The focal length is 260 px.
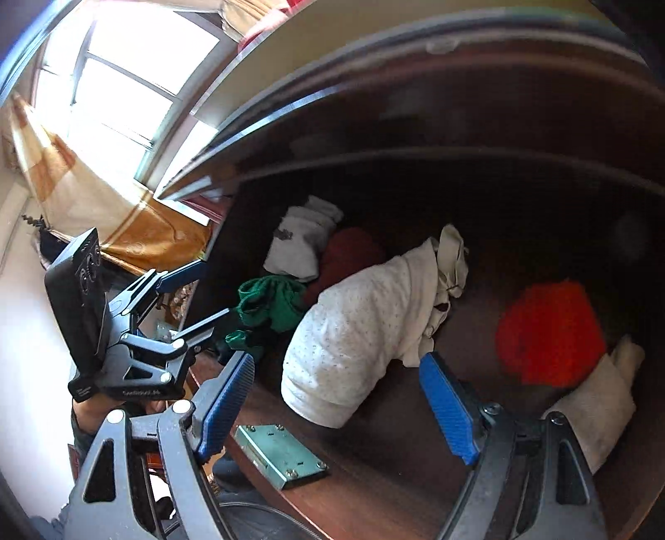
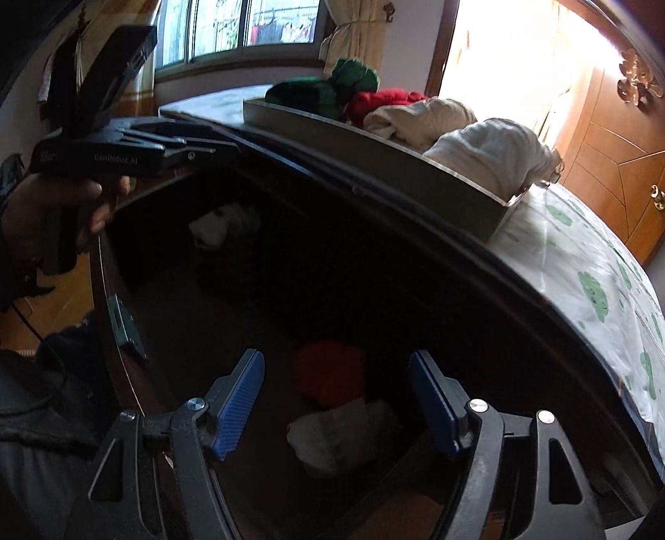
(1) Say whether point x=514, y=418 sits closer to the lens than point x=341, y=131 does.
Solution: yes
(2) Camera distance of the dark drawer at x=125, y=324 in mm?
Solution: From where the picture was taken, the dark drawer at x=125, y=324 is about 151 millimetres away.
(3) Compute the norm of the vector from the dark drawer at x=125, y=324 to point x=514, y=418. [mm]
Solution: Taking depth into account, the dark drawer at x=125, y=324 and point x=514, y=418 are 247 millimetres apart.
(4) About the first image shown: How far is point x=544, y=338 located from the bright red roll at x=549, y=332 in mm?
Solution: The distance of point x=544, y=338 from the bright red roll at x=549, y=332 is about 5 millimetres.
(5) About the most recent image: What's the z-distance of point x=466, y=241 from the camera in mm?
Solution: Point x=466, y=241 is at a depth of 134 millimetres.
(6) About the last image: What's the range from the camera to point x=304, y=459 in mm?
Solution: Relative to the camera, point x=304, y=459 sits at a depth of 187 millimetres.
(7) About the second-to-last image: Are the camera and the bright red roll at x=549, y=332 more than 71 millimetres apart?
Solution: yes
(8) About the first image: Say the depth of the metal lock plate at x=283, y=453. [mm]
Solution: The camera is separated from the metal lock plate at x=283, y=453 by 155 millimetres.
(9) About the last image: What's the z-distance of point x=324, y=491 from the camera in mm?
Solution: From the look of it, point x=324, y=491 is 193 millimetres from the camera.
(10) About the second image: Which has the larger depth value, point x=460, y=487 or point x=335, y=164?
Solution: Between point x=460, y=487 and point x=335, y=164, the object deeper in the scene is point x=335, y=164.
